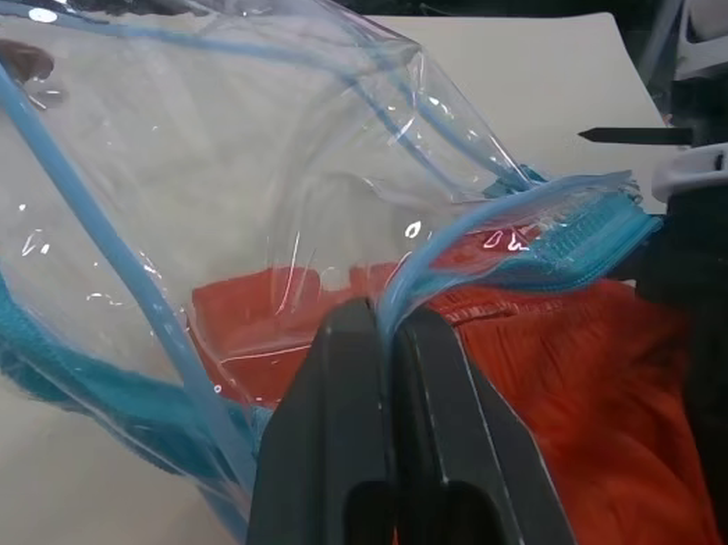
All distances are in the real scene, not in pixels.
- I want to know how far the spot at (645, 495) is from the spot at (634, 477).
- approx. 0.005 m
- Say which is more distant from the camera: the spot at (539, 248) or the spot at (634, 477).
- the spot at (634, 477)
- Which object lies further away from the lens, the spot at (677, 503) or the spot at (280, 415)?
- the spot at (677, 503)
